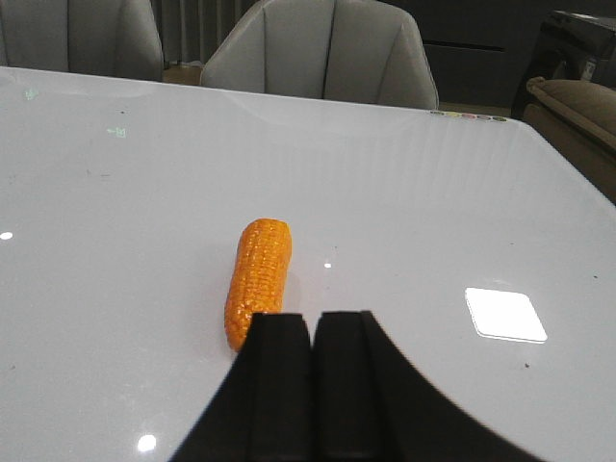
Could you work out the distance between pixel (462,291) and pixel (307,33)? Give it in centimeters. Close to 76.8 cm.
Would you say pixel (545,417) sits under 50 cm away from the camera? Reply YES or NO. YES
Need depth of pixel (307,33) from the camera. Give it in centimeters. 101.3 cm or so.
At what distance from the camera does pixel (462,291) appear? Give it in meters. 0.411 m or so.
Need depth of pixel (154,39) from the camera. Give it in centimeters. The camera is 106.2 cm from pixel (154,39).
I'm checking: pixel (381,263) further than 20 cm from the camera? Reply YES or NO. YES
